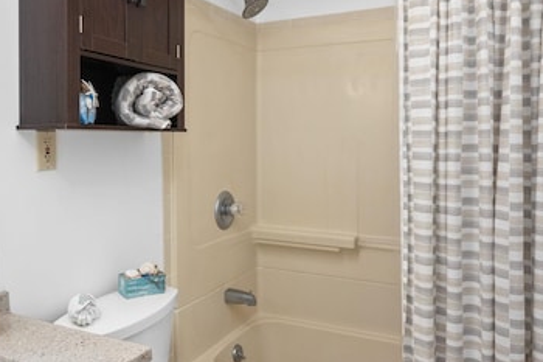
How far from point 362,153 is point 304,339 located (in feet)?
3.27

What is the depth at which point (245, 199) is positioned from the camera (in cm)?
261

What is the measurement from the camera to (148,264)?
66.1 inches

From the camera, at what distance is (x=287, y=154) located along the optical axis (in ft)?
8.79

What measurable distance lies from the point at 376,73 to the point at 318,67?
0.96ft

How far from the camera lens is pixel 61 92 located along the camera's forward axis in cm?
127

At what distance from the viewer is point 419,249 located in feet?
5.29

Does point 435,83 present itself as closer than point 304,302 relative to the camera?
Yes

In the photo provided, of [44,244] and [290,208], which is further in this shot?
[290,208]

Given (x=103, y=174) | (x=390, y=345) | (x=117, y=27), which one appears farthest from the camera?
(x=390, y=345)

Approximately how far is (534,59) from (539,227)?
1.59 feet

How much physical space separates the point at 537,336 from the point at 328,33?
164cm

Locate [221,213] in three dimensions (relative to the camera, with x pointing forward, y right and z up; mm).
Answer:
(2368, -238, -154)

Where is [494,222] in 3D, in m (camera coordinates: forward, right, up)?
(1.55, 0.66, -0.13)

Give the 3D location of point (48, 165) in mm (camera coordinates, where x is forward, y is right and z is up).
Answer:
(1447, -645, 44)

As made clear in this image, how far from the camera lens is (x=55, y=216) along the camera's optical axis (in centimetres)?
148

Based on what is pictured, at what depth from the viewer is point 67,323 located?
137 centimetres

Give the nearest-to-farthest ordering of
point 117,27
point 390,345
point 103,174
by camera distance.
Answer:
point 117,27 → point 103,174 → point 390,345

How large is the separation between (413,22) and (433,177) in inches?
19.2

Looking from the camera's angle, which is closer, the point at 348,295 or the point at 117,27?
the point at 117,27

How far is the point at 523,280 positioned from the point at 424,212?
333 millimetres

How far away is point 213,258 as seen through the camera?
7.59ft

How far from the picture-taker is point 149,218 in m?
1.90
